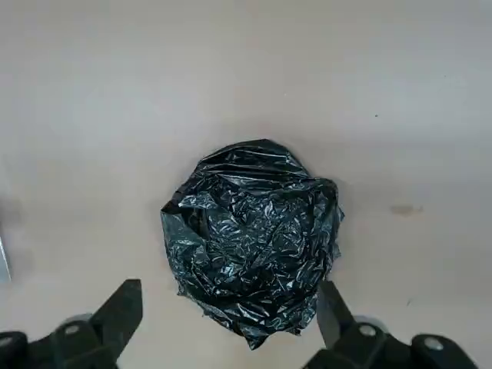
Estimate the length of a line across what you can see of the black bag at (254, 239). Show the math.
True size ≈ 32.9 cm
Edges: (203, 309), (305, 170)
Size in the image = √((305 - 203)² + (309 - 170)²) = 172 px
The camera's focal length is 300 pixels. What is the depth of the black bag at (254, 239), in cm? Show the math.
Depth = focal length · true size / size in the image = 300 · 32.9 / 172 = 57.4 cm
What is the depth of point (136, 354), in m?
0.65
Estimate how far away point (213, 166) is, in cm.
53.0
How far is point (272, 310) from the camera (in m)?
0.59
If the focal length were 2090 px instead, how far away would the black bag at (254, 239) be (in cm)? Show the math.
Depth = focal length · true size / size in the image = 2090 · 32.9 / 172 = 399.8 cm
